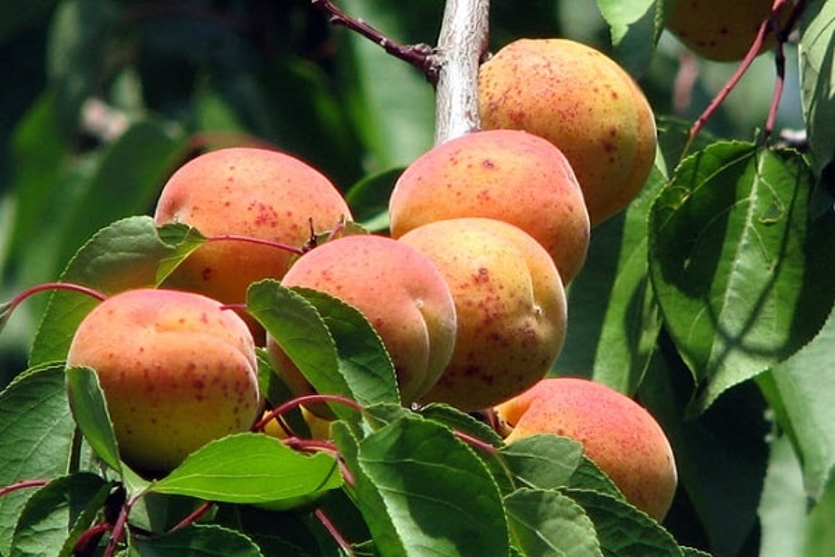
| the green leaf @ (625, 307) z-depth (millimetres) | 797 |
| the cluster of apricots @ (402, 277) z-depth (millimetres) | 620 |
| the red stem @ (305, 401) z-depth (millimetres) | 608 |
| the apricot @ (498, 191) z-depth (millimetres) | 676 |
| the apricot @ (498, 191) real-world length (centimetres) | 4.7 |
